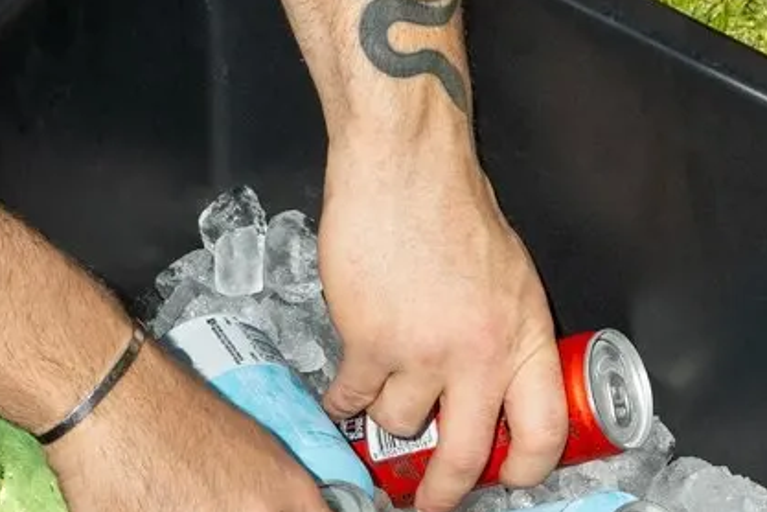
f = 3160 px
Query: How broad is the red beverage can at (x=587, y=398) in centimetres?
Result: 6 cm.
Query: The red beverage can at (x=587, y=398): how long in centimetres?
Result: 13 cm.
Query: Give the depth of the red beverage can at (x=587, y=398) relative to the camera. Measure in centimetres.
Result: 142 cm.
